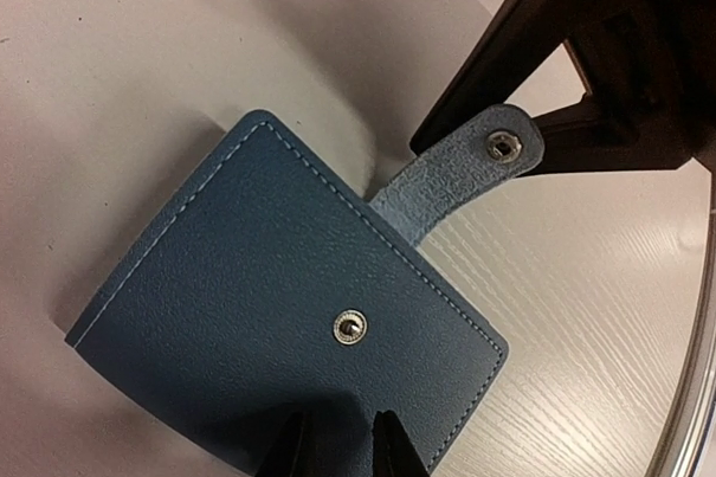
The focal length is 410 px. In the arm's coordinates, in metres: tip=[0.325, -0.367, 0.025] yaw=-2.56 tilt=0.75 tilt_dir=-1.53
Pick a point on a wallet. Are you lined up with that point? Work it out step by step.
Wallet: pixel (276, 295)
Spot straight below the gripper: (340, 430)
Error right in the image ≈ -0.017 m
Error up in the image ≈ 0.035 m
Image right, in the arm's axes = (cos(yaw), sin(yaw)) = (cos(-2.56), sin(-2.56)) = (-0.836, -0.549)
Image up, in the arm's axes = (-sin(yaw), cos(yaw)) = (0.549, -0.836)
Move = error right * image right + error up * image up = -0.017 * (-0.836, -0.549) + 0.035 * (0.549, -0.836) = (0.033, -0.020) m
New position = tip + move = (0.325, -0.367) + (0.033, -0.020) = (0.358, -0.387) m
Length of the move = sqrt(0.033^2 + (-0.020)^2) = 0.039 m
Lined up (within 0.02 m)? 0.039 >= 0.02, so no
